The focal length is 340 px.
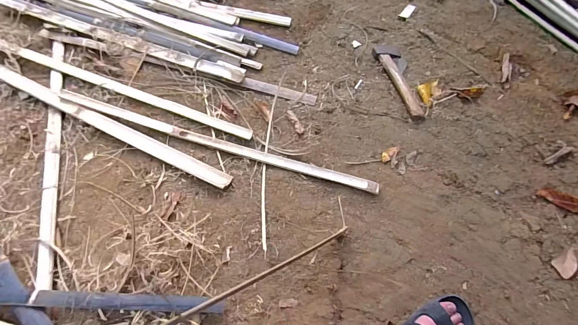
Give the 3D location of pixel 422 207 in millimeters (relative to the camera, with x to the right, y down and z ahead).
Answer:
(319, 107, 822)

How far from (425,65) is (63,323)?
1.120 m

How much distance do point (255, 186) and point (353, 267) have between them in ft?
0.957

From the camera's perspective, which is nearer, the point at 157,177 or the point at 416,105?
the point at 157,177

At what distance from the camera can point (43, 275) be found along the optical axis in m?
0.733

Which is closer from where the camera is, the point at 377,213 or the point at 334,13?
the point at 377,213

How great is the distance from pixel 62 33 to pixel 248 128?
0.693 meters

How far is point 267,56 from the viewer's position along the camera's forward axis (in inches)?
41.08

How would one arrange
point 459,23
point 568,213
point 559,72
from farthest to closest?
point 459,23 → point 559,72 → point 568,213

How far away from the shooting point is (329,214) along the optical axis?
0.810 m

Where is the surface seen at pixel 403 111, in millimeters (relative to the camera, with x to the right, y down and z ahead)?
(316, -142, 949)

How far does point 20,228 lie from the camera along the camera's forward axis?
0.800m

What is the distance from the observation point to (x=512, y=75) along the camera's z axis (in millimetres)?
1020

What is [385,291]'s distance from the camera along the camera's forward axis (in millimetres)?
726

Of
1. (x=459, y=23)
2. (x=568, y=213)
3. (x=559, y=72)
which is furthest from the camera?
(x=459, y=23)

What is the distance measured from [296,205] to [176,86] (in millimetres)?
498

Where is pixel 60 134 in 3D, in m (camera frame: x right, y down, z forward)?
(-0.607, -0.075, 0.915)

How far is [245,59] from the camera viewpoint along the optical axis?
1.021 m

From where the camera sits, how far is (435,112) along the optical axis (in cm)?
95.0

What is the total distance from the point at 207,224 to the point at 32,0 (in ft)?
3.295

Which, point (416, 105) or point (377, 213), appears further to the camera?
point (416, 105)

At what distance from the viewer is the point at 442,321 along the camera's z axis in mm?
640

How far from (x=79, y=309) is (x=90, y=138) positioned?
1.432 feet
